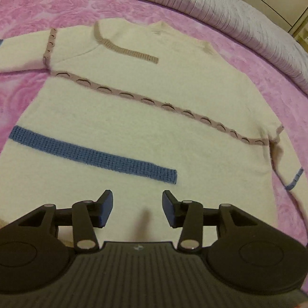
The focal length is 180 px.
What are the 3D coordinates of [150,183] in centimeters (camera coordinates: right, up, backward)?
(-0.4, -3.6, -21.7)

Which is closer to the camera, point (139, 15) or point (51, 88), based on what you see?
point (51, 88)

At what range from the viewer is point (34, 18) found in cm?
27.4

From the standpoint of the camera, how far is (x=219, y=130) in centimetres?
29.7

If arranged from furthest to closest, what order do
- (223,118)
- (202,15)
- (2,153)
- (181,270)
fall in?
1. (202,15)
2. (223,118)
3. (2,153)
4. (181,270)

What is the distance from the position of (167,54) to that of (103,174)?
0.960 ft

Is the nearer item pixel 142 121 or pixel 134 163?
pixel 134 163

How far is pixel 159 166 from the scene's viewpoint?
23.0 cm

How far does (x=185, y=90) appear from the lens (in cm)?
31.0

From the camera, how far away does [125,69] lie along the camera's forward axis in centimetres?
28.3

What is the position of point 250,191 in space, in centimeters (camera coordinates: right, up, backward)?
(16.7, -6.3, -27.0)

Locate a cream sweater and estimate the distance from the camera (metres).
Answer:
(141,106), 0.260 metres

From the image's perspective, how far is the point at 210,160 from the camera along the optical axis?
0.263 meters

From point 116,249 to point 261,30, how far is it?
2.794 ft

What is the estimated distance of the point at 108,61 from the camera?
0.917ft

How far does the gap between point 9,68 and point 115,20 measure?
0.265 meters

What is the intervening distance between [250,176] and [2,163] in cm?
38.1

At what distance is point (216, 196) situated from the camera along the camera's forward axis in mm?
242
